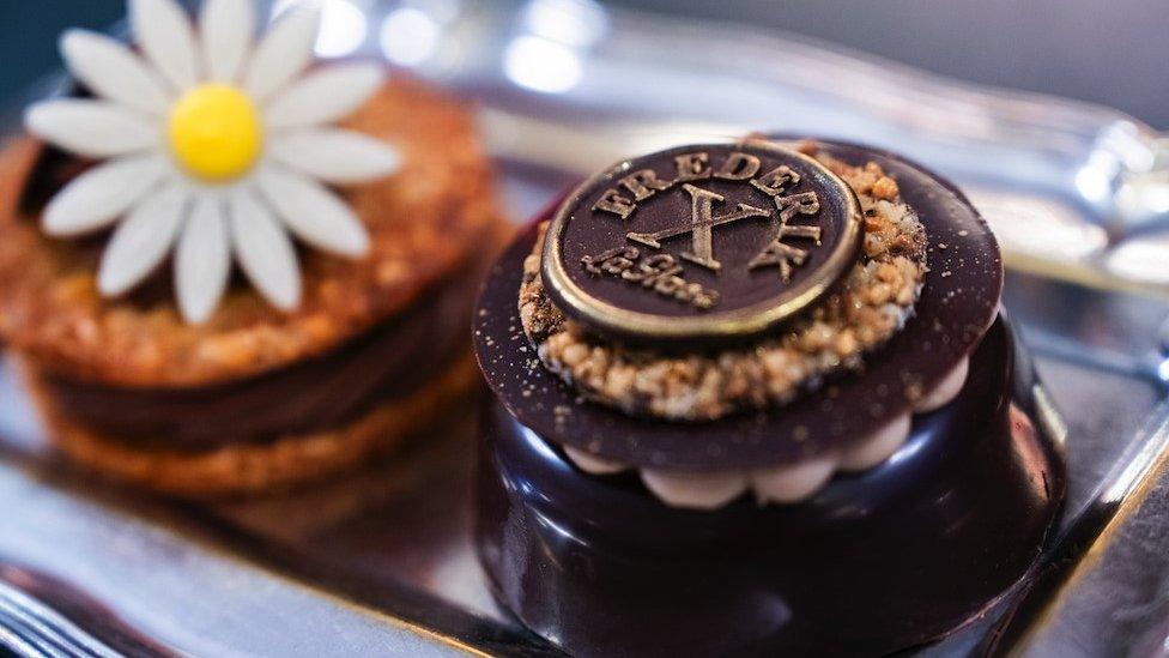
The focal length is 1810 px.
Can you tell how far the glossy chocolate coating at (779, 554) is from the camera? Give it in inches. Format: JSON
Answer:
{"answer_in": 7.4}
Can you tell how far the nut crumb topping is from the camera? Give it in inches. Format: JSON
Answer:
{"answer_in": 7.3}
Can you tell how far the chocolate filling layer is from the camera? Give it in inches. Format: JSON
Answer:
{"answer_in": 10.0}
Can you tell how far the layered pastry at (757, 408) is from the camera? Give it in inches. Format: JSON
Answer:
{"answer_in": 7.3}
